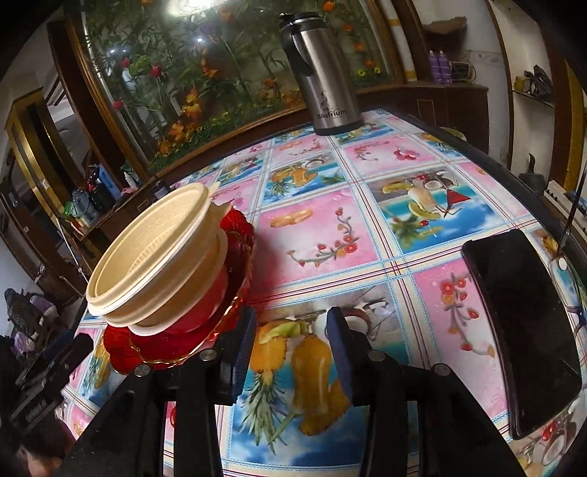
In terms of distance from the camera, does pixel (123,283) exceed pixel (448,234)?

no

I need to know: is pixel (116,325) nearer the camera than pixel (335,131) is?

yes

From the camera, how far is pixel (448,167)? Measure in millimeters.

232

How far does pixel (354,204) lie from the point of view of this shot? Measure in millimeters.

246

